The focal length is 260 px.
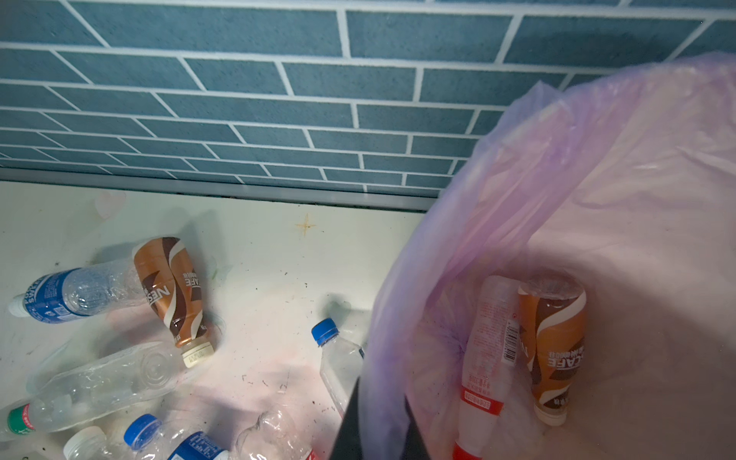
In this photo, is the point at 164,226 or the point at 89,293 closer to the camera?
the point at 89,293

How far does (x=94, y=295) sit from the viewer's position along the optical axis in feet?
1.11

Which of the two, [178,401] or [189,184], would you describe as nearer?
[178,401]

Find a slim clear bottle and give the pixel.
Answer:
(486,358)

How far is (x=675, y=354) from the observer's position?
0.17 meters

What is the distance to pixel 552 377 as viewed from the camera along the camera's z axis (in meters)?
0.21

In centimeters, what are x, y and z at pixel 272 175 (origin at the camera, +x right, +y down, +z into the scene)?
(-16.8, -10.0, 42.7)

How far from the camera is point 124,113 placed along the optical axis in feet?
1.04

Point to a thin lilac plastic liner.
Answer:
[597, 179]

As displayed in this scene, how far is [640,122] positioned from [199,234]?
498 millimetres

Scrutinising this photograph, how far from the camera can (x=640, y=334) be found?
185 millimetres

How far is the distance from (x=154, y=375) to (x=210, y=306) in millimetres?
94

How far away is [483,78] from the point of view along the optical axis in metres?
0.23

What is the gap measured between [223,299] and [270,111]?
0.842ft

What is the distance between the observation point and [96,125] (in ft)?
1.12

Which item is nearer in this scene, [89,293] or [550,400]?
[550,400]

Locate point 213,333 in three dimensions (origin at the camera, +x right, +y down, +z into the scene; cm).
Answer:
(-22.8, 12.3, 36.8)

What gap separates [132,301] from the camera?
0.37 meters
